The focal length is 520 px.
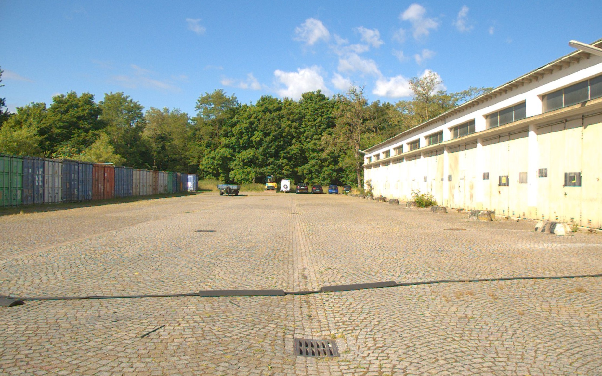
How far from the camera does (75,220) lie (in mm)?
20193

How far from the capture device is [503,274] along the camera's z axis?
8652 millimetres

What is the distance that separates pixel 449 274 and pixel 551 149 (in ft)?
44.2

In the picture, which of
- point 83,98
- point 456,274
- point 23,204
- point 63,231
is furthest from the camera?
point 83,98

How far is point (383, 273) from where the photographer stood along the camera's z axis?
9258 mm

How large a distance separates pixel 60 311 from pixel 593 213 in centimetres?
1659

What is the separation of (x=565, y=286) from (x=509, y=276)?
40.8 inches

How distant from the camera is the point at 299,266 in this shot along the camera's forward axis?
10.2m

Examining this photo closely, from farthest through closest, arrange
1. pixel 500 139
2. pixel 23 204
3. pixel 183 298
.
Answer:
pixel 23 204
pixel 500 139
pixel 183 298

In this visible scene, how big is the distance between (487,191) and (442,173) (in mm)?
7749

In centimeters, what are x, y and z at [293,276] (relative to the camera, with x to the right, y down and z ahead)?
(-12, 143, 892)

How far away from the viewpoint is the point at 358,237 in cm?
1517

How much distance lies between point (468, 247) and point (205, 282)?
698 centimetres

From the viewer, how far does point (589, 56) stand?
17.1 metres

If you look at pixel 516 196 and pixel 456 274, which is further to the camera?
pixel 516 196

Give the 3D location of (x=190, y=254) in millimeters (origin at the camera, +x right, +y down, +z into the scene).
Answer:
(-2333, 1348, 11147)

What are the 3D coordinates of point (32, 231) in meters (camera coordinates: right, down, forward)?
(-7.93, 1.24, 15.66)

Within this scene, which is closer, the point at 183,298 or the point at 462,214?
the point at 183,298

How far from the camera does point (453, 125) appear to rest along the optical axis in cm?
3148

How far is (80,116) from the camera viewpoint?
3082 inches

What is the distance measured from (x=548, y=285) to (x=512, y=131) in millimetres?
17425

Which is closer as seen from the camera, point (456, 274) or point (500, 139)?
point (456, 274)

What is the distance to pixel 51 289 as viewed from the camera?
7390 millimetres
